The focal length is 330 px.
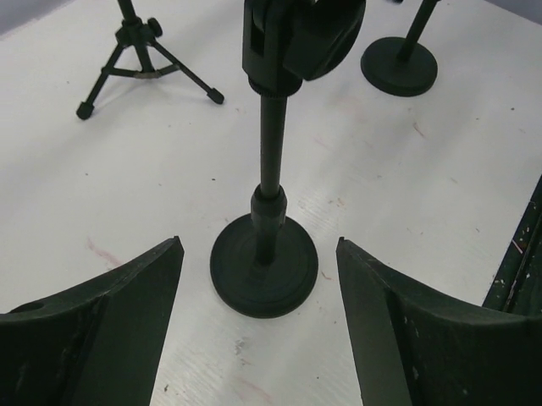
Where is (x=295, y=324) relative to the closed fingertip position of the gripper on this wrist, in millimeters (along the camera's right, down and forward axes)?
(28, 95, 170)

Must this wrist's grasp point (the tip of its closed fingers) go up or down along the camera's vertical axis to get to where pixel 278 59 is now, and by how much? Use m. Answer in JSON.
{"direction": "up", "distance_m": 0.069}

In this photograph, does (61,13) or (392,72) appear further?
(61,13)

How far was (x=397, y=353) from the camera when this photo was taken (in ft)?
0.268

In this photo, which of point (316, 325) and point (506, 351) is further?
point (316, 325)

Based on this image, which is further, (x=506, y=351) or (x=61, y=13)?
(x=61, y=13)

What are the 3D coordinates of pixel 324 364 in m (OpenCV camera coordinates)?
(0.048, 0.146, 0.304)

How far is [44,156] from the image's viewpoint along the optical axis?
389 mm

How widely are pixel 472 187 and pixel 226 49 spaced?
385 millimetres

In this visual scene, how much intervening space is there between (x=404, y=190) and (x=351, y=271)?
296 millimetres

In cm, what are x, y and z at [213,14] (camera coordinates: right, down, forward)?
(-9.4, -30.5, 52.1)

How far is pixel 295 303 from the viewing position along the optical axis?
321mm

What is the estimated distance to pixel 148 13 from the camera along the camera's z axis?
515 millimetres

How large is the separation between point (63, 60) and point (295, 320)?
46.8cm

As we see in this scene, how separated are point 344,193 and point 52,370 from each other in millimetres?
350

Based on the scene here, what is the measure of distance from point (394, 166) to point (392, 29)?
0.269 metres

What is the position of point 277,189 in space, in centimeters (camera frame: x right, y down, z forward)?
(0.3, -1.1, 20.7)

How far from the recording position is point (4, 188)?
36.7 cm

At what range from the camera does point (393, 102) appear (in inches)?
17.99

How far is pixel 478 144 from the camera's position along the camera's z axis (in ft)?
1.418

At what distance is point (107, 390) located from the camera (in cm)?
8.6

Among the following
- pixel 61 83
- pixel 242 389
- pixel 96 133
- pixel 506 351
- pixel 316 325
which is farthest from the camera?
pixel 61 83

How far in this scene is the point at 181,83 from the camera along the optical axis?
45.2 centimetres

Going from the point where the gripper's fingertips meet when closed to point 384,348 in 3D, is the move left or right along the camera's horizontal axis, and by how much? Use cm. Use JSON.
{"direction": "right", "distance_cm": 3.7}

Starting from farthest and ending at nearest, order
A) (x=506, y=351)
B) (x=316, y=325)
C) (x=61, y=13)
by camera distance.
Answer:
(x=61, y=13), (x=316, y=325), (x=506, y=351)

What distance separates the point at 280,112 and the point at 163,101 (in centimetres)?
33.7

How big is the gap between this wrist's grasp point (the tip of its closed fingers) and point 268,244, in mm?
135
